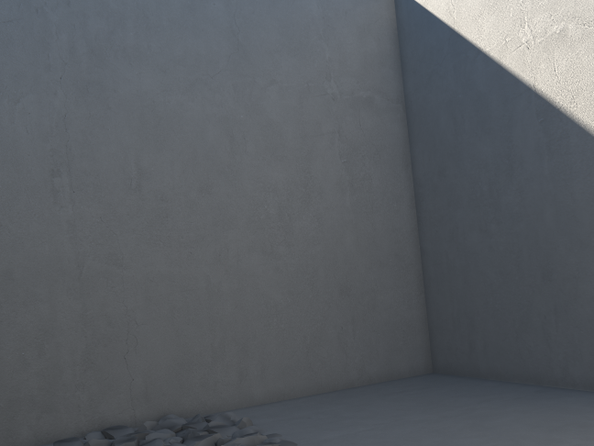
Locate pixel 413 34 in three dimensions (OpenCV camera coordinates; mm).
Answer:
(803, -1294, 5536)

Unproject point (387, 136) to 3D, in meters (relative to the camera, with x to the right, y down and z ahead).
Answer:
(0.63, -0.60, 5.60)

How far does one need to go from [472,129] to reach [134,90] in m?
2.07

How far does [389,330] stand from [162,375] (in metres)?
1.56

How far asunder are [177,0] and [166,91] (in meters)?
0.58

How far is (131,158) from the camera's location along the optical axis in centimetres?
484

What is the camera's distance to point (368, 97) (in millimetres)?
5561

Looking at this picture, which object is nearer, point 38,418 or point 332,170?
point 38,418

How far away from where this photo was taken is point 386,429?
12.6ft

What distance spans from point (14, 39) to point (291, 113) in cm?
170

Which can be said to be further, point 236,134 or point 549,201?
point 236,134

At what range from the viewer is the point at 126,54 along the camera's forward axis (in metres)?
4.88

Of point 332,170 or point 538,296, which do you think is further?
point 332,170

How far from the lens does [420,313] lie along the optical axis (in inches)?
220

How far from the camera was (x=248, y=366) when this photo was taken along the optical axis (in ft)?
16.5

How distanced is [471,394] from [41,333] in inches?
95.1

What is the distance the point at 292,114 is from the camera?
5.31 metres

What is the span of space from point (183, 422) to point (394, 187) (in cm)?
216

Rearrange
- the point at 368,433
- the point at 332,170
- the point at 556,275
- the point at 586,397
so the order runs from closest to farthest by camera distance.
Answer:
the point at 368,433, the point at 586,397, the point at 556,275, the point at 332,170

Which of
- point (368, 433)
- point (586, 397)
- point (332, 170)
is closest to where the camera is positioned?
point (368, 433)

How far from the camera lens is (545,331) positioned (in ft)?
14.8

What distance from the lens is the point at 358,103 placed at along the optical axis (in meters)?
5.53

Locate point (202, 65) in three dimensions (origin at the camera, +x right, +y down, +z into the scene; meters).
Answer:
(-0.58, -0.97, 5.07)
